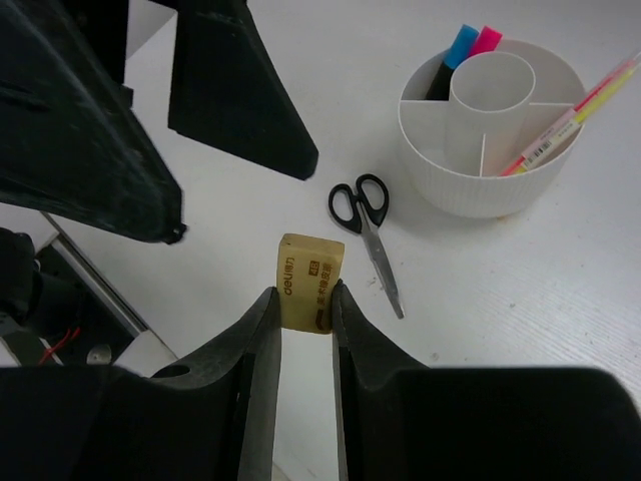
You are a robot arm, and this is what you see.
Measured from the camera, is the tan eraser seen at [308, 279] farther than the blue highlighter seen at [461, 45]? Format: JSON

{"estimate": false}

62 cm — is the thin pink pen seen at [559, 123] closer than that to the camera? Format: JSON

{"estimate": true}

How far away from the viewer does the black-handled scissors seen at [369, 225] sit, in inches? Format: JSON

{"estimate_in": 16.1}

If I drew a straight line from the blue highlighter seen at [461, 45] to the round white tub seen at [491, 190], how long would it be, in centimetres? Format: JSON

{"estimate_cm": 13.4}

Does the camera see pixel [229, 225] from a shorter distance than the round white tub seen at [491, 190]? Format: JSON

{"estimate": false}

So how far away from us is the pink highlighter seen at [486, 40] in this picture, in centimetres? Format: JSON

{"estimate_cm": 33.5}

